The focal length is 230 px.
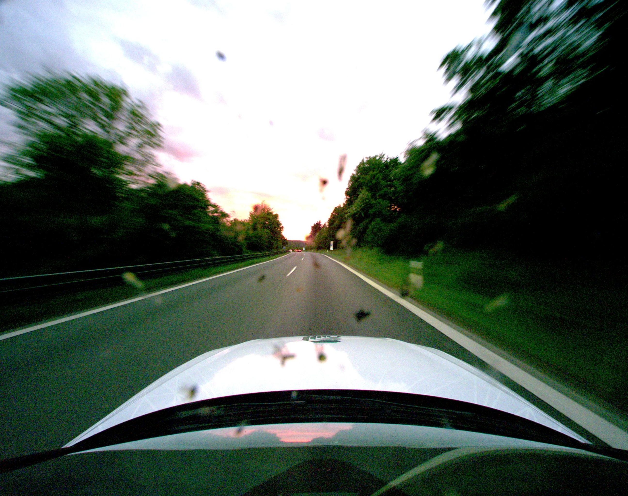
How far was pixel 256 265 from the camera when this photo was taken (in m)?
20.9

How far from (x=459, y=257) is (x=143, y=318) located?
392 inches

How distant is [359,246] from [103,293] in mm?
31215

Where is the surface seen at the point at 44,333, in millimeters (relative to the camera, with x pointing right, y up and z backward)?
(-5164, -1618, -4434)

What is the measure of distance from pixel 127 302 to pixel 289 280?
5.98 meters

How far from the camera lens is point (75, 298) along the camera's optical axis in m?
6.23

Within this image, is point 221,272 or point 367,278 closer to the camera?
point 367,278

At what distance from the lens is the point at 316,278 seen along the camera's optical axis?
39.0 feet

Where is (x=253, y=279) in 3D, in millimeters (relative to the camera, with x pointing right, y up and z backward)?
(-3214, -1609, -11671)

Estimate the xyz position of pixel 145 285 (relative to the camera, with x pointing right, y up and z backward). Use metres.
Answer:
(-6.34, -1.41, -8.60)

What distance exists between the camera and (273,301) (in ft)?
22.2

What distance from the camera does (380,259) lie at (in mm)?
18817

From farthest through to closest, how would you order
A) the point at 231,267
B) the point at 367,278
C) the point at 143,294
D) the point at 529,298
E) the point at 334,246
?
the point at 334,246 → the point at 231,267 → the point at 367,278 → the point at 143,294 → the point at 529,298

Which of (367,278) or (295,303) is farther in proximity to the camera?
(367,278)

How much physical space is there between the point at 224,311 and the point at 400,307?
4.34 meters

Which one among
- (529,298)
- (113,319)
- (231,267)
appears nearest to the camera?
(529,298)

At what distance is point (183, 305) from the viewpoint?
6519mm

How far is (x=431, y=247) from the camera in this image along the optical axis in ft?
45.9

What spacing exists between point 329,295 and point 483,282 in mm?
4374

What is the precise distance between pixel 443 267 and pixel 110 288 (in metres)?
11.4

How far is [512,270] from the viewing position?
5834 mm

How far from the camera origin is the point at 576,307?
4.07 meters

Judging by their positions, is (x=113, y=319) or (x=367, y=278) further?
(x=367, y=278)
